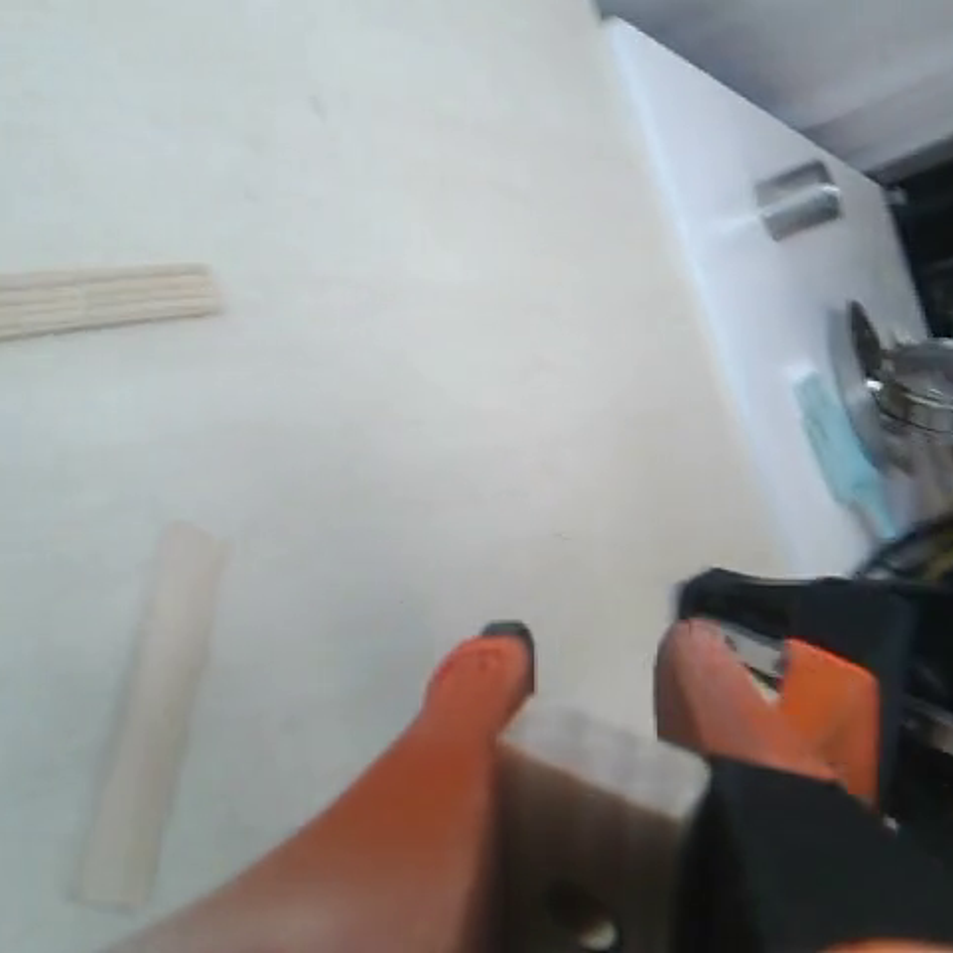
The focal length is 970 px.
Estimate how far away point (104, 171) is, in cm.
33.3
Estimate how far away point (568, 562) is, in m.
0.518
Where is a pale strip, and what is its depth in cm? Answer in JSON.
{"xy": [124, 844], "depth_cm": 26.1}
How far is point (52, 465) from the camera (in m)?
0.281
